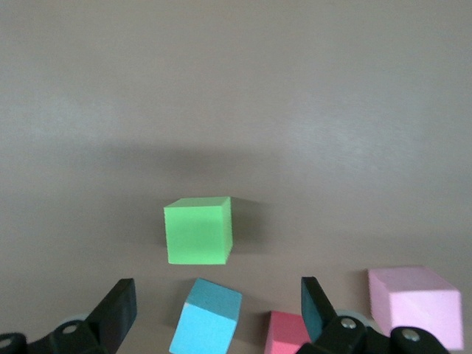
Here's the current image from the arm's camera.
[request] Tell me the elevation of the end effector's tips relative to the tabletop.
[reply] ~179 millimeters.
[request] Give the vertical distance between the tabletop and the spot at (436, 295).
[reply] ~58 millimeters.
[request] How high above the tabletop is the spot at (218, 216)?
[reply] ~61 millimeters.
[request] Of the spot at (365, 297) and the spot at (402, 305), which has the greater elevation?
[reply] The spot at (402, 305).
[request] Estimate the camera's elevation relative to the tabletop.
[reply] ~334 millimeters.
